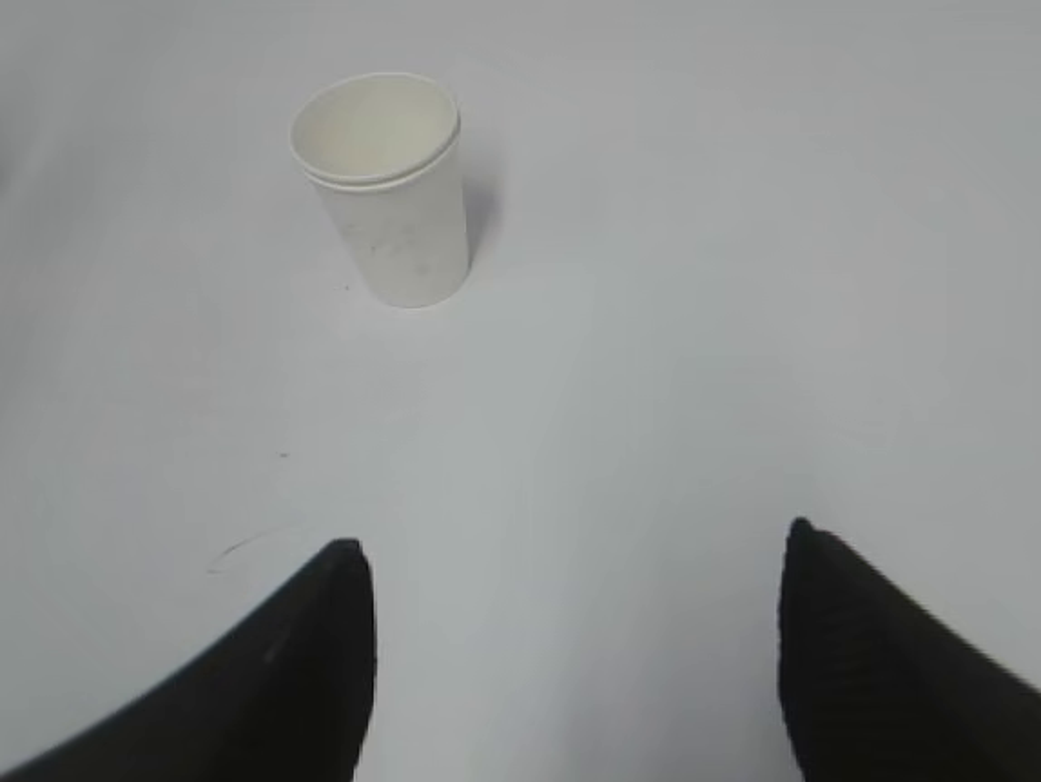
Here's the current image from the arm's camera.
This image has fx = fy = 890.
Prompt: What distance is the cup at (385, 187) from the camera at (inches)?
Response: Estimated at 14.3 inches.

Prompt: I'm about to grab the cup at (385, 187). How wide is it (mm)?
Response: Approximately 61 millimeters.

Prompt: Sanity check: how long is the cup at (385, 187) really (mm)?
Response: That's around 101 millimeters.

